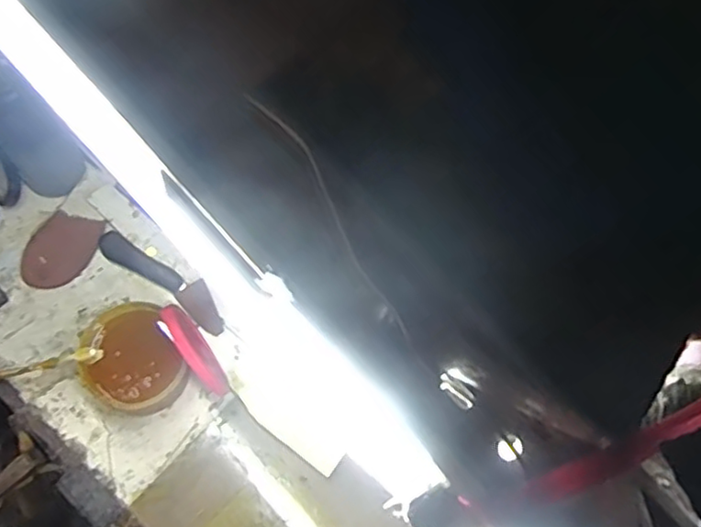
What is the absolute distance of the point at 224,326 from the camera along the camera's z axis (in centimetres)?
81.5

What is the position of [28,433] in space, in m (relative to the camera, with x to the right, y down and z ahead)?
(-0.386, 0.204, 0.743)

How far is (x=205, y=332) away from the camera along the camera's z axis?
2.657ft

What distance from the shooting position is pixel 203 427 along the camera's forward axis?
764 millimetres

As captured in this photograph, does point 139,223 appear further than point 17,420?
Yes

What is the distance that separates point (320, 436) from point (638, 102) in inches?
20.00

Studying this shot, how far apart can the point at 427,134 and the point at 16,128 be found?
502 millimetres

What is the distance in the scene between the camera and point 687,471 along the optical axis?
304 millimetres

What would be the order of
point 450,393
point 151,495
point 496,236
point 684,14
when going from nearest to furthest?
point 450,393, point 684,14, point 496,236, point 151,495

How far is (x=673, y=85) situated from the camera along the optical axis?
1.477 feet

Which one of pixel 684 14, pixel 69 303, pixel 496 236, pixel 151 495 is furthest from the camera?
pixel 69 303

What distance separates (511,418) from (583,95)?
1.159 feet

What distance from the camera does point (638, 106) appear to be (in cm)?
46.1

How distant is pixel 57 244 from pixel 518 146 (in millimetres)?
627

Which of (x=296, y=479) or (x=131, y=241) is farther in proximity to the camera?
(x=131, y=241)

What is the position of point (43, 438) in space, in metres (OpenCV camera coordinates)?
(-0.369, 0.210, 0.745)

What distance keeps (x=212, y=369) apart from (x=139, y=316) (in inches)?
4.20

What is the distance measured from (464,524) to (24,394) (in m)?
0.729

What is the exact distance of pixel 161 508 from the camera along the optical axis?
719mm

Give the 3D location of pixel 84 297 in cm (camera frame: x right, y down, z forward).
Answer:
(-35.0, 4.5, 81.8)

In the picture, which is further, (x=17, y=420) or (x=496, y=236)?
(x=17, y=420)

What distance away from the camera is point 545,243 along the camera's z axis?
50.2 cm

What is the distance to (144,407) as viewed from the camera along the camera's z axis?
705 mm
